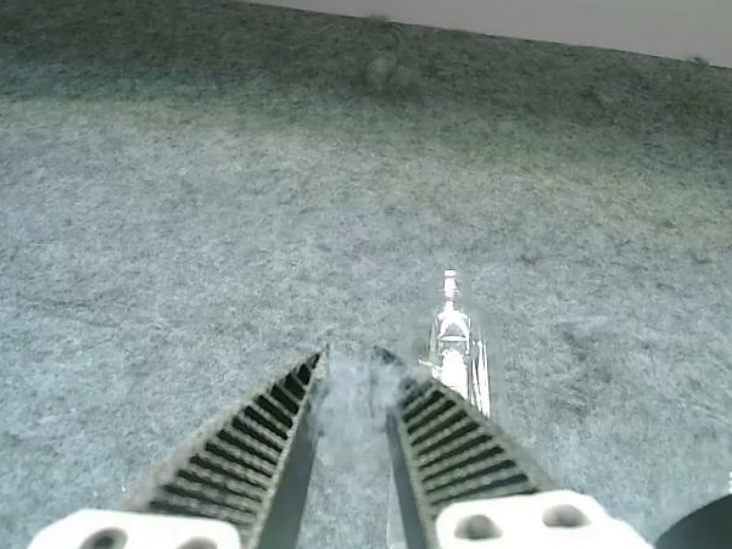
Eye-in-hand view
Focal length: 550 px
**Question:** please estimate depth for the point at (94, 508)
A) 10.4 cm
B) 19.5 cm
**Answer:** B

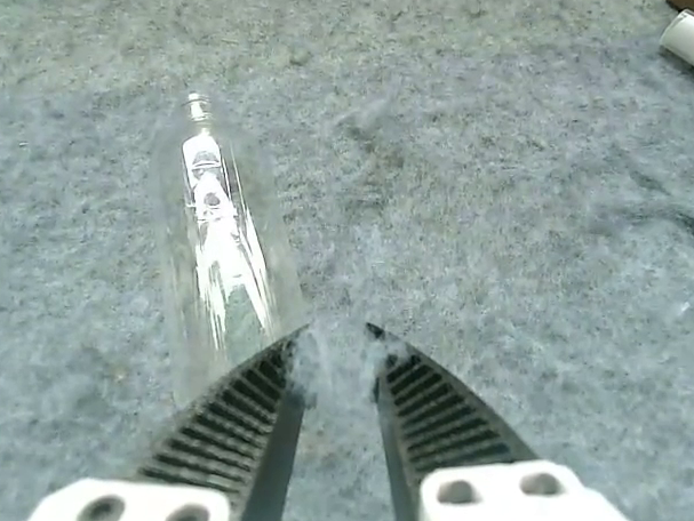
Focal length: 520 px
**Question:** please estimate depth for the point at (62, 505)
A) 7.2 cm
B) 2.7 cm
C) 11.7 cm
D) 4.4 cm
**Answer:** A

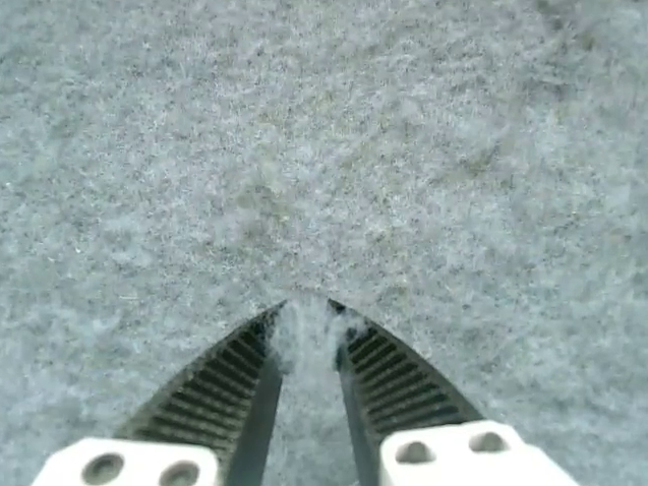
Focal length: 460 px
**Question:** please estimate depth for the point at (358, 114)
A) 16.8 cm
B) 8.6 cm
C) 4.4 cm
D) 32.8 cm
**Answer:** A

